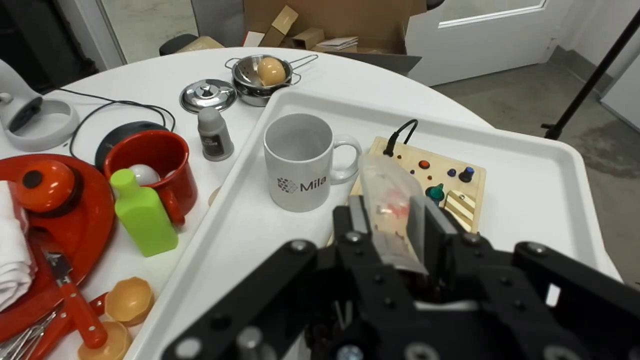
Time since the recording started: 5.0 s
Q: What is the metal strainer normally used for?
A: It is used to separate solids from liquids.
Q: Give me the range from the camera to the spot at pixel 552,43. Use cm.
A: 237.0
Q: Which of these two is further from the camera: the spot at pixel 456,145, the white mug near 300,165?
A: spot at pixel 456,145
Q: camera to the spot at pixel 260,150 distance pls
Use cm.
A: 54.1
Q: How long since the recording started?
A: 5.0 s
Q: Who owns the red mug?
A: Can't tell from the photo
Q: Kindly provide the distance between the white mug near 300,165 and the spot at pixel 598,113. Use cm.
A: 247.8
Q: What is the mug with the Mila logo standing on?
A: A white tray
